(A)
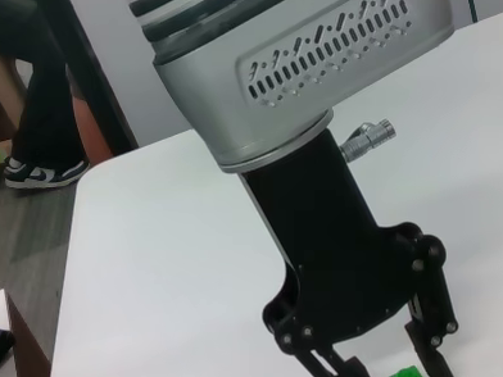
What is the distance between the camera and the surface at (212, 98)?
0.27 m
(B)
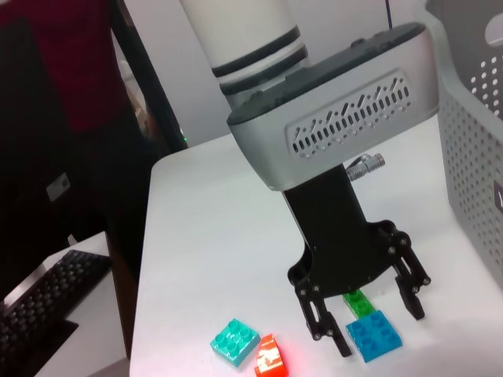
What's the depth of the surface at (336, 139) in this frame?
0.24 m
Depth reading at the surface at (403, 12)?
0.74 m
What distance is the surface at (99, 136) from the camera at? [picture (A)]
1.24 m
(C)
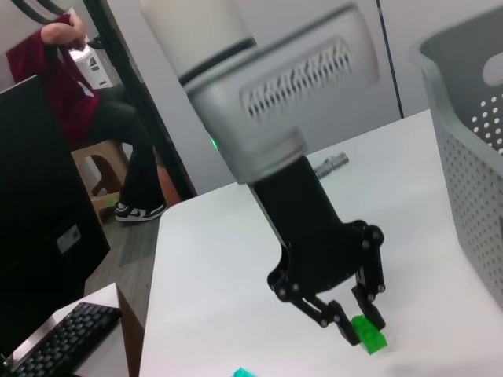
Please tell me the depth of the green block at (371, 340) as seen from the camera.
0.34 m
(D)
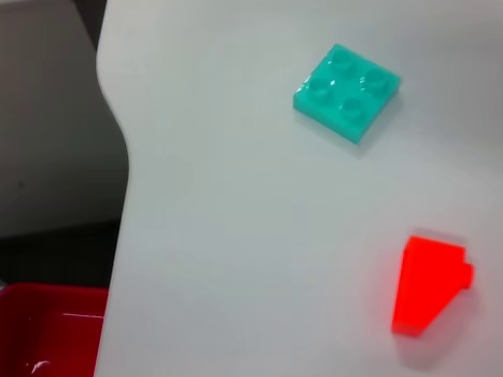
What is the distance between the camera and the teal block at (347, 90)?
0.26 m
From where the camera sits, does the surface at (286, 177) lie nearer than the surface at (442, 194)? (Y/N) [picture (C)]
Y
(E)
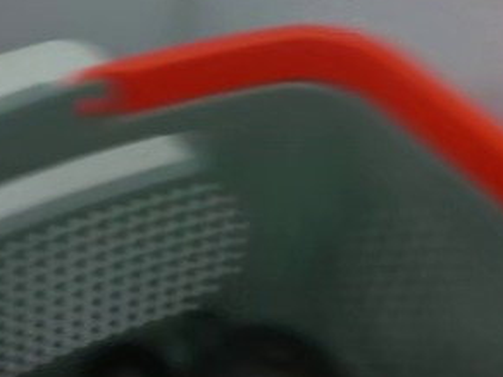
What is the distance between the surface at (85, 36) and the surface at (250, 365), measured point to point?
0.44 m
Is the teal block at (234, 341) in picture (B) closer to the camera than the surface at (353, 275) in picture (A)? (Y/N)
N
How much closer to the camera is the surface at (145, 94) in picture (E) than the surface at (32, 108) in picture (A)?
1.77 m
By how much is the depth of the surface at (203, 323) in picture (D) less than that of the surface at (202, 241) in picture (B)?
0.30 m
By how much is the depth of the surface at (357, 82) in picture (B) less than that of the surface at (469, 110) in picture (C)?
0.19 m
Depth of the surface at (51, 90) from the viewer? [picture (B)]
0.78 m
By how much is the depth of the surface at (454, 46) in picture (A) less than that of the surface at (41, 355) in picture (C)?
0.14 m
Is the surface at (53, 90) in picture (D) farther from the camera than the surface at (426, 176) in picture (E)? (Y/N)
Y
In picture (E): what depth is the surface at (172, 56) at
0.44 m
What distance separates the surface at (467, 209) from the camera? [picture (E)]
0.46 m
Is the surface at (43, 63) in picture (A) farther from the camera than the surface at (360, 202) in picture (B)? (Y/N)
Y
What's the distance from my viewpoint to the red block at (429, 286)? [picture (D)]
0.22 m
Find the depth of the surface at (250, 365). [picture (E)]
0.51 m
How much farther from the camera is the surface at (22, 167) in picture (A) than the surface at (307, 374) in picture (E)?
1.78 m
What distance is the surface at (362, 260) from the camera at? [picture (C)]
0.31 m
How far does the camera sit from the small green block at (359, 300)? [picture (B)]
0.39 m
